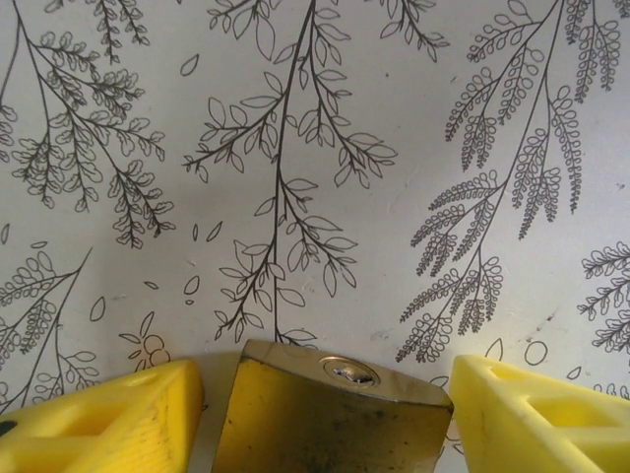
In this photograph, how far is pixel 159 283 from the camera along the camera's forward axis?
0.299ft

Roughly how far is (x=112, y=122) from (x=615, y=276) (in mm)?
125

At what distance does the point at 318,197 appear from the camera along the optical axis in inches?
3.52

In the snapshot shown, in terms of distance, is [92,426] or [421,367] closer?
[92,426]

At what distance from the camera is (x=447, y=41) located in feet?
0.280

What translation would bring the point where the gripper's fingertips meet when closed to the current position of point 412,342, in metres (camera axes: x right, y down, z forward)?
(0.022, -0.008, 0.001)

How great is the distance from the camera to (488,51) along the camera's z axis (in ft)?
0.282

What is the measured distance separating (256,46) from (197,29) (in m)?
0.014

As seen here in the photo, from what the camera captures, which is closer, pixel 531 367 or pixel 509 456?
pixel 509 456

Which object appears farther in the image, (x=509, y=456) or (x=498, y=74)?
(x=498, y=74)

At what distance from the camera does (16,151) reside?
0.284 feet

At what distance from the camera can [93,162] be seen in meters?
0.087

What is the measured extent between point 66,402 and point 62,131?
0.058 meters

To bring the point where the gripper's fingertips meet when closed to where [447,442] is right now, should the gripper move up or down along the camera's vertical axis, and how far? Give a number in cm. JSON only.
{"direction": "down", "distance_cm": 1.9}

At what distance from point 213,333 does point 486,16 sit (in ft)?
0.318

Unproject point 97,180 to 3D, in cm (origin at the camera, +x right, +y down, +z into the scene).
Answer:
(-5.1, -1.3, 8.8)

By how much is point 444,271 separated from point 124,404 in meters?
0.074

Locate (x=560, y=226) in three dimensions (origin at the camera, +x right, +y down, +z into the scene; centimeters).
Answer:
(5.8, -0.3, 9.1)

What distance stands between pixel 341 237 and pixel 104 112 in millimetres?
61

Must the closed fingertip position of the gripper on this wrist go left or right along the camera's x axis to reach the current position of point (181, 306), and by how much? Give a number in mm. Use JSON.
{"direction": "left", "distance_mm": 35}

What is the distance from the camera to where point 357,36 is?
8.5cm

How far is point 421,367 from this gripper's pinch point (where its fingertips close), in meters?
0.024

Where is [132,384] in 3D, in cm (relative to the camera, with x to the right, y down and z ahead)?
(-3.8, 3.0, 7.8)

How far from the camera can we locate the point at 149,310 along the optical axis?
0.092 m

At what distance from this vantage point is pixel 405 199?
90 mm
